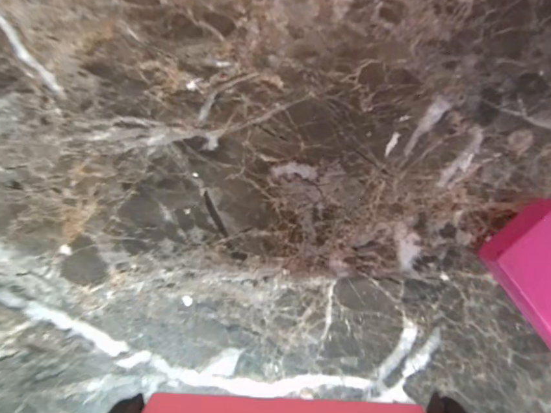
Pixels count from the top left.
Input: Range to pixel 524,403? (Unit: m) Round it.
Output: Approximately 0.16 m.
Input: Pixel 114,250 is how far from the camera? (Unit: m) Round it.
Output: 0.16 m or so.
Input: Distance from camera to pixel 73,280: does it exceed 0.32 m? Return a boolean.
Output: False
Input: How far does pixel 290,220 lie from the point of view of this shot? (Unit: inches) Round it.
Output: About 6 in from the camera.
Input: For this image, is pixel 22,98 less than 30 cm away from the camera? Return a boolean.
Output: True
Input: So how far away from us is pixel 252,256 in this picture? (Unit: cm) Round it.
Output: The camera is 16 cm from pixel 252,256.
